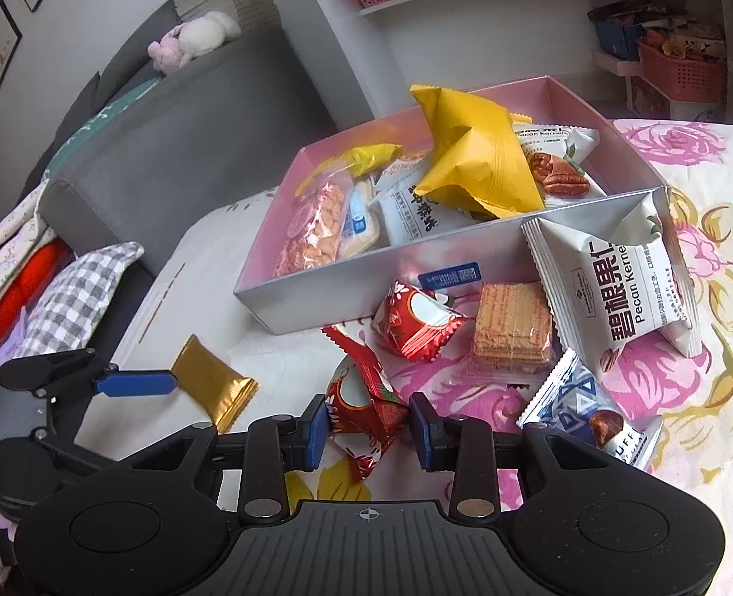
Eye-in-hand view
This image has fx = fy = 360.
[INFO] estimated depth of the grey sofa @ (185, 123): 0.545 m.
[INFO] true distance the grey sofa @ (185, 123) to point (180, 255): 0.315 m.
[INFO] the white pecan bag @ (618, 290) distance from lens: 0.112 m.
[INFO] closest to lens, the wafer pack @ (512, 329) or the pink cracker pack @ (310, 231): The wafer pack.
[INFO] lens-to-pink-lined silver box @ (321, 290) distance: 0.200 m.
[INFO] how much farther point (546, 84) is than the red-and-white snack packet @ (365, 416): 0.133 m.
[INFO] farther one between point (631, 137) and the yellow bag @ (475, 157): Point (631, 137).
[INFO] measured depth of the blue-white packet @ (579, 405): 0.114 m.
